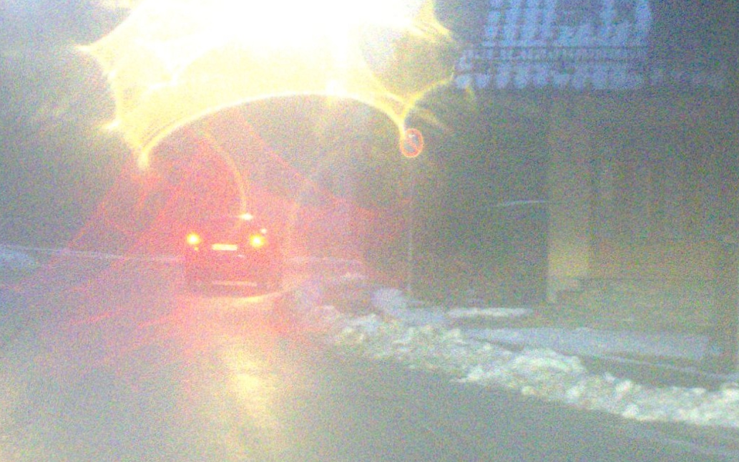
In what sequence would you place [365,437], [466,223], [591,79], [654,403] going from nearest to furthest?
[365,437] → [654,403] → [591,79] → [466,223]

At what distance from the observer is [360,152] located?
1407 inches

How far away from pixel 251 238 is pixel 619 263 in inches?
699

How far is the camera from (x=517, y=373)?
23076 millimetres

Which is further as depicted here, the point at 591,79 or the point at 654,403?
the point at 591,79

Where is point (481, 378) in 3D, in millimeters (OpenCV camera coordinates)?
(1058, 1389, 23231)

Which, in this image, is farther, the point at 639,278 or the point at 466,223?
the point at 466,223

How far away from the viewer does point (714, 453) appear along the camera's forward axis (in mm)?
16319

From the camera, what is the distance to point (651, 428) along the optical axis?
18814mm

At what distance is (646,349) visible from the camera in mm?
26124

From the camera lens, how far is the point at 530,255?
120ft

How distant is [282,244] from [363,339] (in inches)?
855

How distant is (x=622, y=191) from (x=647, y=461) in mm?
16279

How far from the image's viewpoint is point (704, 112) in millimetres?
31871

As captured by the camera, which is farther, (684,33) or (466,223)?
(466,223)

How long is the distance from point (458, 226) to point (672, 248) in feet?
15.8

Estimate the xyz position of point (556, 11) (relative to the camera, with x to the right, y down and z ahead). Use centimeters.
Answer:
(240, -280, 3147)

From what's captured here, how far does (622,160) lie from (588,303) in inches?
95.6

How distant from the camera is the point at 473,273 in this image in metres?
36.2

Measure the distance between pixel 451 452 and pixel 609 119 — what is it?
16.4 meters

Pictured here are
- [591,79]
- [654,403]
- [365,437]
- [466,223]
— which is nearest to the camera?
[365,437]

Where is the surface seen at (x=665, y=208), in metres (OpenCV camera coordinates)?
(3.87, -0.29, 32.03)

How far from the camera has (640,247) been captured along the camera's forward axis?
3203cm
